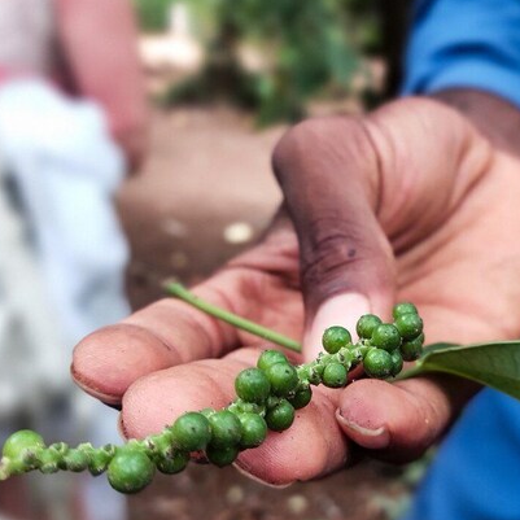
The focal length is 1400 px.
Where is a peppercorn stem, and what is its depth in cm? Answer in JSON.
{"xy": [230, 317], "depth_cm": 37.4}
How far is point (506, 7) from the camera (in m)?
0.55
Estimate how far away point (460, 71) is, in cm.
53.5
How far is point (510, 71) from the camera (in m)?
0.53
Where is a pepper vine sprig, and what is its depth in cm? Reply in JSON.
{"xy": [240, 415], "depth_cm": 32.1}
